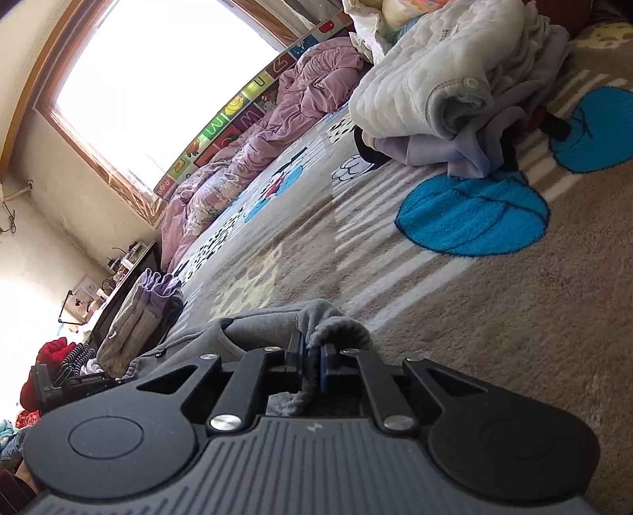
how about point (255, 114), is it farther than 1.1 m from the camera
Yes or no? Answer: yes
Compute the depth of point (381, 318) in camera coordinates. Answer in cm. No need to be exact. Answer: Its depth is about 15 cm.
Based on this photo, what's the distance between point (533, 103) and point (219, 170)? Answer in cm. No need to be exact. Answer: About 151 cm.
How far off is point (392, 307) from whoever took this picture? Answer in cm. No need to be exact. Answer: Looks like 15 cm.
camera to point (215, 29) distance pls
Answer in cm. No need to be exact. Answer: About 127 cm.
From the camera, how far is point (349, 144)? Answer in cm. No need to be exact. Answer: Roughly 46 cm from the viewpoint.
